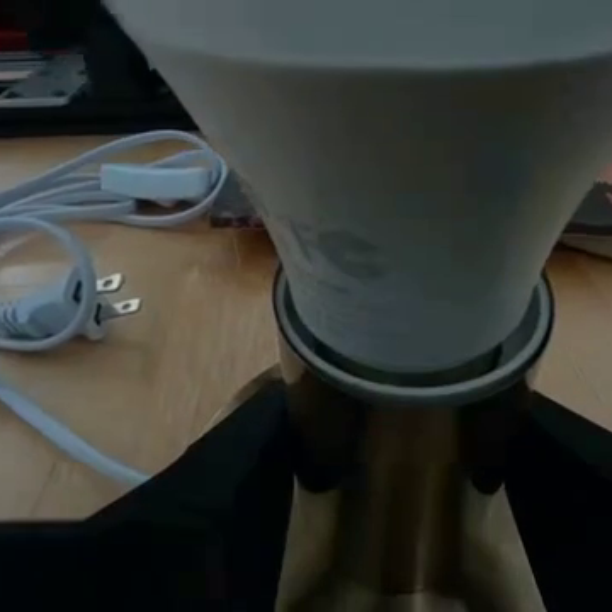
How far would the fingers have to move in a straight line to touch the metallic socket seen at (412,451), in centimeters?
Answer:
Close to 3.3 cm.
